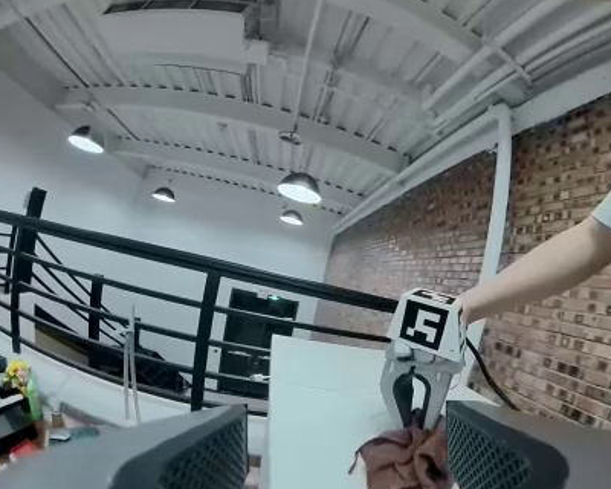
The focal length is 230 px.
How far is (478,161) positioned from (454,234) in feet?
2.227

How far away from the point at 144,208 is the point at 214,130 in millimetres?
3129

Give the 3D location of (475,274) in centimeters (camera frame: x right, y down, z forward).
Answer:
(118.5, 16.6, 134.1)

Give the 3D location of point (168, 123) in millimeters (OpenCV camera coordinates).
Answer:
(-2372, -2147, 3730)

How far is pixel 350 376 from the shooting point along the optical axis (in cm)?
51.7

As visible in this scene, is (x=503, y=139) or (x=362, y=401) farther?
(x=503, y=139)

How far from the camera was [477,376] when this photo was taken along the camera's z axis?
1007 millimetres

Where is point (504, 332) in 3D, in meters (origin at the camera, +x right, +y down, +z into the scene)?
(1.133, 0.461, 0.950)

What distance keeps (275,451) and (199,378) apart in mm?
1047

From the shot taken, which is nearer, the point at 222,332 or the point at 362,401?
the point at 362,401

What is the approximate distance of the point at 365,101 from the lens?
7.602 feet

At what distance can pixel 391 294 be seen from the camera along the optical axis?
2.433 meters

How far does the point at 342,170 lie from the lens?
4126 millimetres

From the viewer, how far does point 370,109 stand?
2.490 m

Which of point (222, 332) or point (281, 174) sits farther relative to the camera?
point (222, 332)

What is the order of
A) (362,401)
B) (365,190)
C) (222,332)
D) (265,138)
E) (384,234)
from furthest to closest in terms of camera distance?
(222,332), (365,190), (265,138), (384,234), (362,401)

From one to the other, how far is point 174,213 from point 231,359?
12.855 ft

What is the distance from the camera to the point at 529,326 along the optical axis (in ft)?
2.672

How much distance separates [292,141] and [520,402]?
297.4cm

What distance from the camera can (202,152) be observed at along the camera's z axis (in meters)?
4.612

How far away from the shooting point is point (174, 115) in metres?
3.476

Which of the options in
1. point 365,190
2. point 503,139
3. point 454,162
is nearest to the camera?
point 503,139

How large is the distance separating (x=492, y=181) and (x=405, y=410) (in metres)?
1.875
